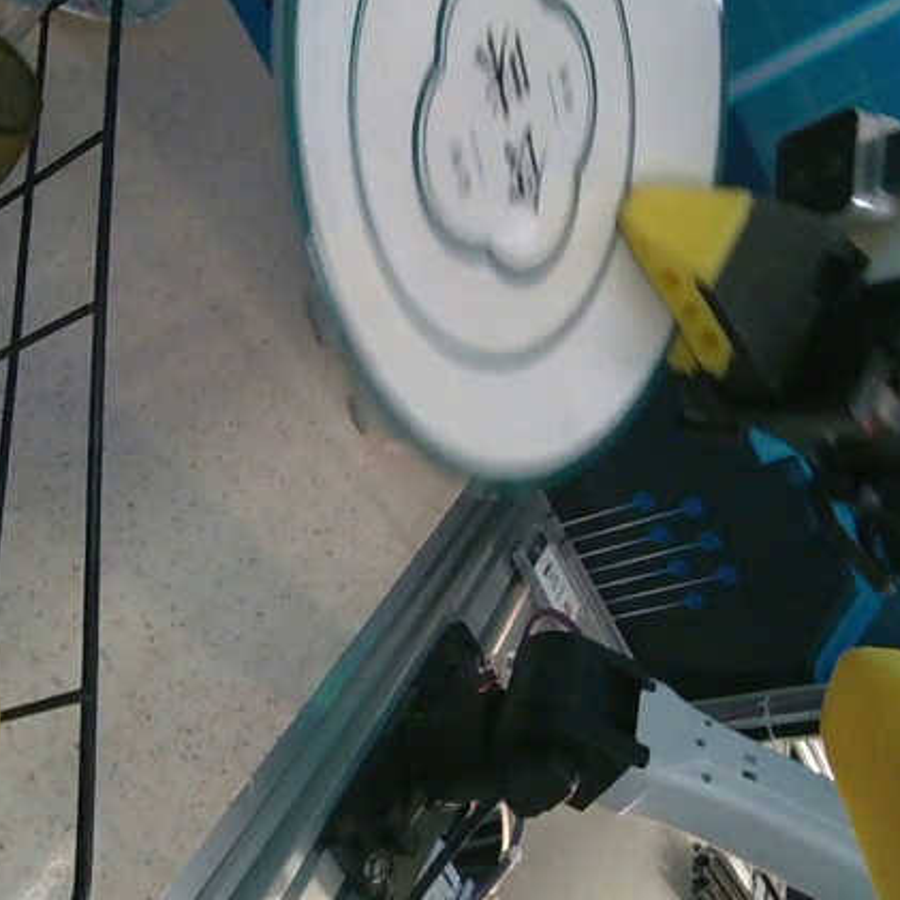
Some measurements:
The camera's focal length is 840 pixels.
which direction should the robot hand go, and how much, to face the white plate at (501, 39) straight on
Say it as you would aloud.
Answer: right by two centimetres, up by five centimetres
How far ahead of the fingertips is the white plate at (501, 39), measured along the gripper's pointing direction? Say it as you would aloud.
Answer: seventeen centimetres
